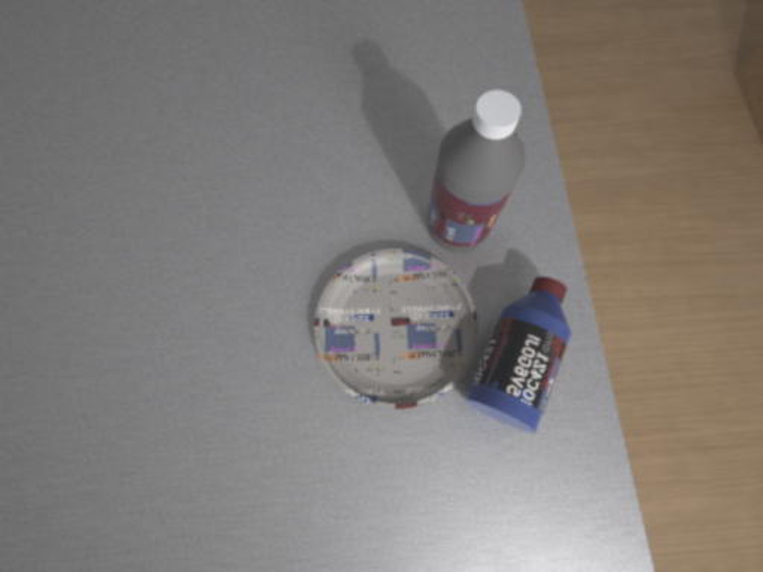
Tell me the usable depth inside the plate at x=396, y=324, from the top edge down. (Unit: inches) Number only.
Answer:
0.5
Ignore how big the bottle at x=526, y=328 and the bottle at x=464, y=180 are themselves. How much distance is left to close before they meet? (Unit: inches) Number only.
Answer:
2.4
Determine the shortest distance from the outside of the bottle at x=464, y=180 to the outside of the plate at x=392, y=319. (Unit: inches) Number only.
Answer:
0.8
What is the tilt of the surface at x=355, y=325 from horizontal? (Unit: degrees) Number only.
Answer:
0
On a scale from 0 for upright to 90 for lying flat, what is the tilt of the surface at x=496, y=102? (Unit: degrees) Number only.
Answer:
90
